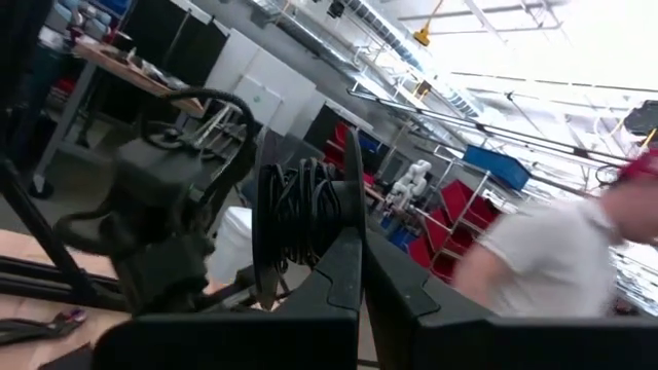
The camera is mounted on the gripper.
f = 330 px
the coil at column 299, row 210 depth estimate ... 4.7 inches
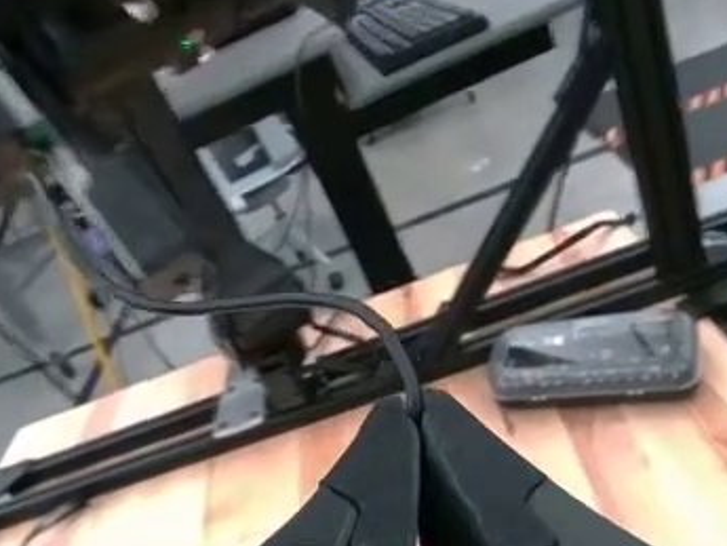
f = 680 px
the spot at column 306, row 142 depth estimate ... 37.5 inches
